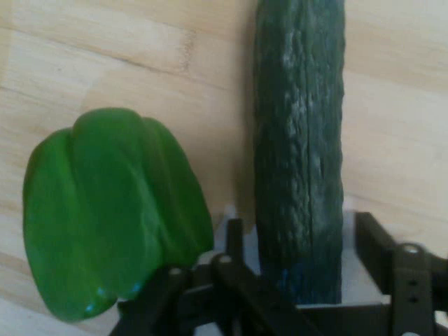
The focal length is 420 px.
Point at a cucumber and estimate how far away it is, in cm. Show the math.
Location: (299, 35)
Edges: (254, 151), (340, 152)
Size in pixels = √((340 - 254)² + (152 - 151)²) = 86 px
True size ≈ 3.4 cm
Depth = focal length × true size / size in pixels = 420 × 3.4 / 86 = 16.6 cm
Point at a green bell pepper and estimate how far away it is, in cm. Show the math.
Location: (115, 211)
Edges: (25, 244), (190, 168)
Size in pixels = √((190 - 25)² + (244 - 168)²) = 182 px
True size ≈ 7.2 cm
Depth = focal length × true size / size in pixels = 420 × 7.2 / 182 = 16.6 cm
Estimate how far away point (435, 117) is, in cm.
19.4
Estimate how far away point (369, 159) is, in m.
0.200
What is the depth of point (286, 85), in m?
0.162
